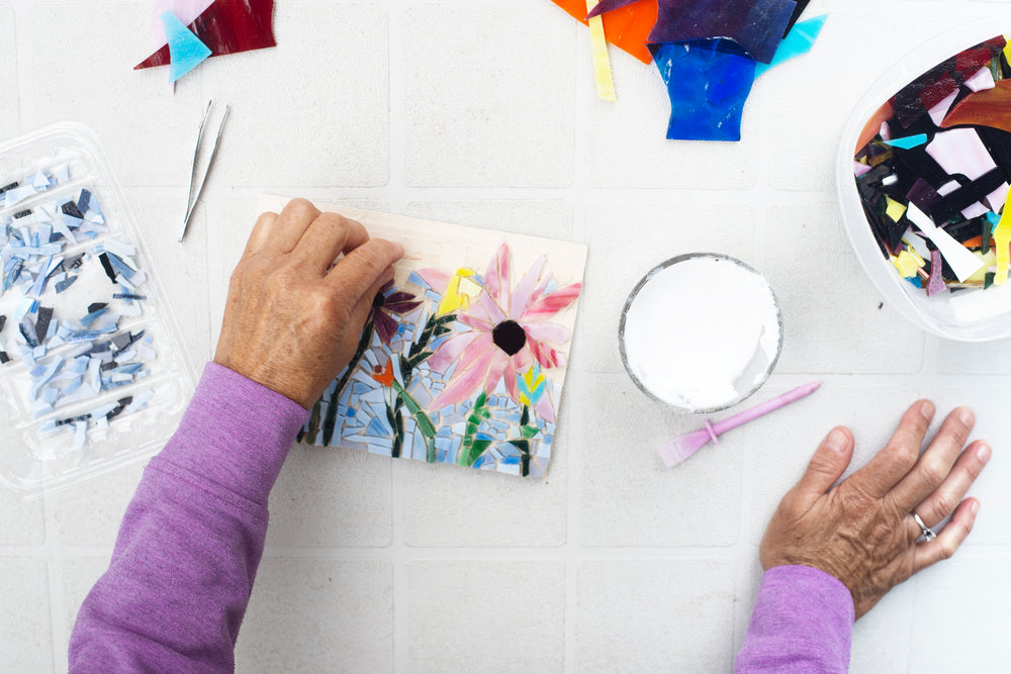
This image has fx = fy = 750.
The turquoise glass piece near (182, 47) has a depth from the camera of 518 mm.
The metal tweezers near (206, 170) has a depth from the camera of 527 mm.
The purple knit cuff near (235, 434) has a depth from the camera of 468 mm.
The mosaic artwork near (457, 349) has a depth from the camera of 534 mm.
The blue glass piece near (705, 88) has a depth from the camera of 517 mm.
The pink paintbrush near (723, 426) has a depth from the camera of 541 mm.
